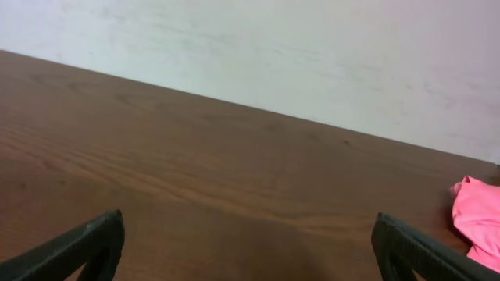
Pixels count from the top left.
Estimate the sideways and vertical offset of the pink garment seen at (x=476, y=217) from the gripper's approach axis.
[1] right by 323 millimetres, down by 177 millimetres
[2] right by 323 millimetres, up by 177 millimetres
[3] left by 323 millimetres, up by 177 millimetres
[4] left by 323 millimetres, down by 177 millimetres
[1] right by 323 millimetres, down by 177 millimetres

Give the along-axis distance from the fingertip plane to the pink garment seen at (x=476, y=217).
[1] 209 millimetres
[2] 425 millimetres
[1] 209 millimetres

